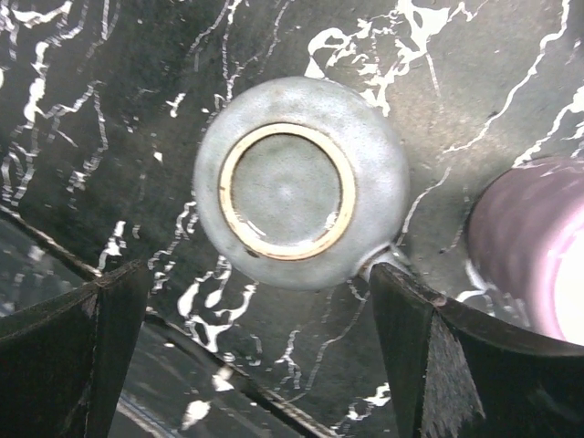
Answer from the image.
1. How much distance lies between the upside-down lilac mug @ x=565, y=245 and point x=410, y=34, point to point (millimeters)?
136
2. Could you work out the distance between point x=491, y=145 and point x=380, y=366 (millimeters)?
146
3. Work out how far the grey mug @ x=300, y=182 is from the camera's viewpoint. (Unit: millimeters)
151
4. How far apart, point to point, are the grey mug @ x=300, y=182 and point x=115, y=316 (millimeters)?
79
